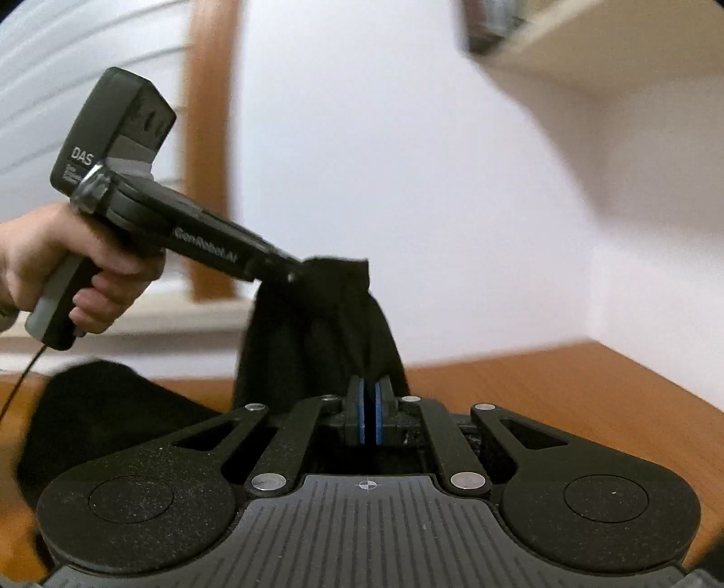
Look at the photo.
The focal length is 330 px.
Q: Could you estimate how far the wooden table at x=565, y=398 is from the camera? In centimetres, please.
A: Estimated at 45.8 cm.
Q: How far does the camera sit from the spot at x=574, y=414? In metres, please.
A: Somewhere near 0.413 m.
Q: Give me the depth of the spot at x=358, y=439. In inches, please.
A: Close to 3.5 in.
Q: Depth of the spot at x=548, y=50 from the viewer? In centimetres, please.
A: Maybe 34.1 cm.
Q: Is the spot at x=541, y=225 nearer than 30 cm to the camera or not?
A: No.
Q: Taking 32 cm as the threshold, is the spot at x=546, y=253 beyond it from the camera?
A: Yes.
